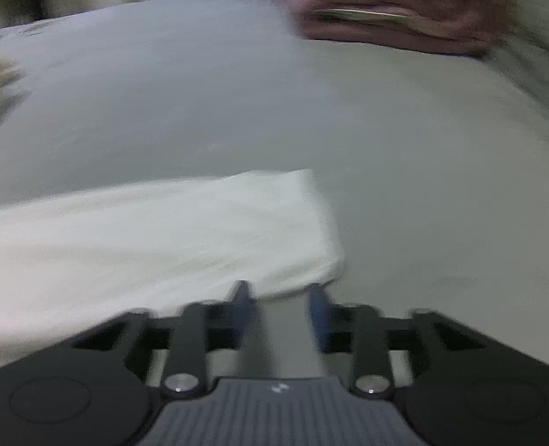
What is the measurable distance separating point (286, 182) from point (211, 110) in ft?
0.418

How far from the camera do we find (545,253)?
17.3 cm

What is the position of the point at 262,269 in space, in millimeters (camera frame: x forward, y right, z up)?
(167, -6, -24)

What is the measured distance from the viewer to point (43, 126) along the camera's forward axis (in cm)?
27.8

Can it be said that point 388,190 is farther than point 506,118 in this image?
No

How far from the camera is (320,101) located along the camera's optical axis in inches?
12.21

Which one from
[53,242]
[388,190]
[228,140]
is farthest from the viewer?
[228,140]

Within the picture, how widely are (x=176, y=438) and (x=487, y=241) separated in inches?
8.37

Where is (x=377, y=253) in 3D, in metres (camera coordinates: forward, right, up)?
(0.176, 0.058, -0.018)

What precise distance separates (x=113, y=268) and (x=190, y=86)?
249 mm

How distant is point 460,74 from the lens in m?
0.420

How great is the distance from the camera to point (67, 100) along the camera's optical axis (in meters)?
0.320

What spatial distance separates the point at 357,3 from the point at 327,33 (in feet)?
0.308

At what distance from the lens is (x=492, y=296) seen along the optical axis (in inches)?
6.07

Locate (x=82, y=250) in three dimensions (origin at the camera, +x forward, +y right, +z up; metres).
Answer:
(0.168, -0.113, -0.017)

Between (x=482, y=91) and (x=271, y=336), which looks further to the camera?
(x=482, y=91)

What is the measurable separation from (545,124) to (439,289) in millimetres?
370

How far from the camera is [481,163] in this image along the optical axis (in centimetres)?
24.7

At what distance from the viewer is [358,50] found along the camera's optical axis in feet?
1.529

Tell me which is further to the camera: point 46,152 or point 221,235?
point 46,152

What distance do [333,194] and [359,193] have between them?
19mm

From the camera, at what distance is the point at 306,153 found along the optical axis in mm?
243

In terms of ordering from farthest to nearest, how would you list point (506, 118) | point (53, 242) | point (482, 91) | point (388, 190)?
point (482, 91) > point (506, 118) > point (388, 190) > point (53, 242)
